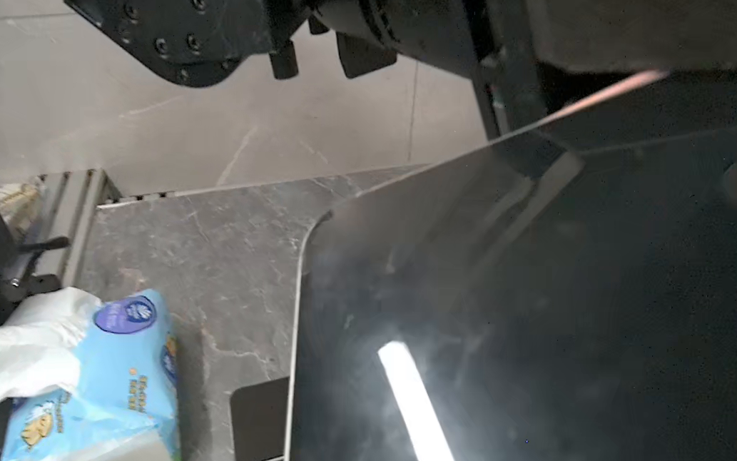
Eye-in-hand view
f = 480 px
Give me the depth of the surface at column 58, row 282. Reply in plain English. Answer: The depth is 18.6 in.
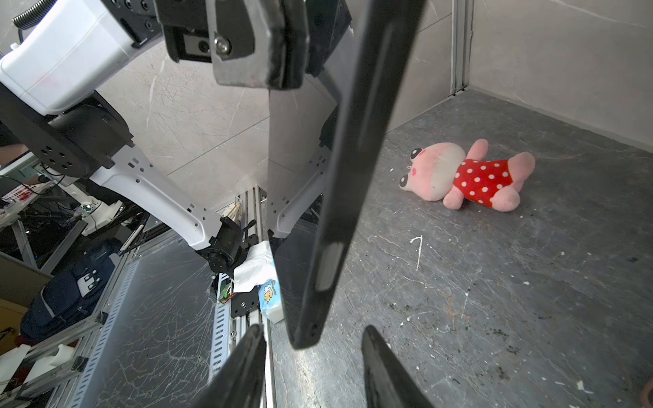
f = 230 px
Give me the depth of the surface at column 337, row 394. Reply in plain English. Answer: The depth is 13.0 in.
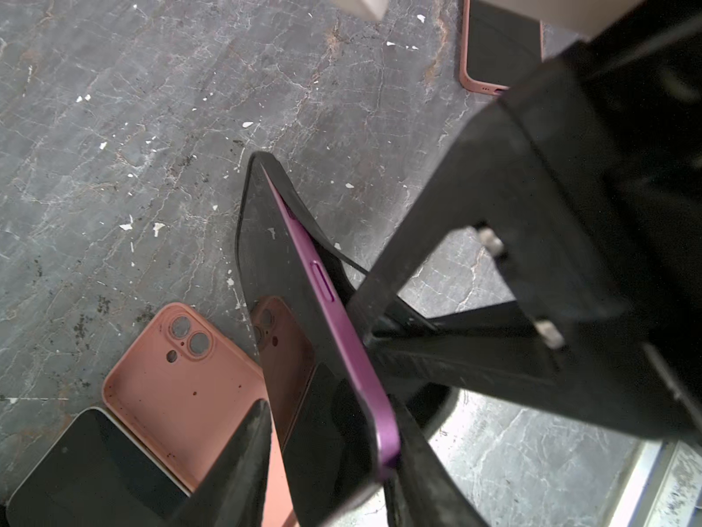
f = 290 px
Give me the depth of the surface at column 181, row 300. Reply in plain English. Answer: The depth is 8.2 in.
